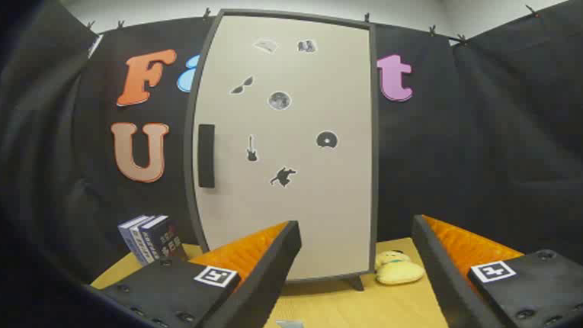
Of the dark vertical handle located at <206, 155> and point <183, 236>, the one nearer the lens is the dark vertical handle located at <206, 155>.
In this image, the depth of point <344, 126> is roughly 52.3 centimeters.
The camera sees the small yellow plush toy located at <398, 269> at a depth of 56.5 centimeters.
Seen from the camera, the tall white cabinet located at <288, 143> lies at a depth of 50.5 centimeters.
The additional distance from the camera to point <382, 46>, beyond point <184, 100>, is 15.2 centimeters.
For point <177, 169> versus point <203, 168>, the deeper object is point <177, 169>.
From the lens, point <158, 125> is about 96.9 centimeters away.
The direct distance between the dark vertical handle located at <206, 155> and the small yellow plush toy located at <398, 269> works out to 55.7 centimeters.
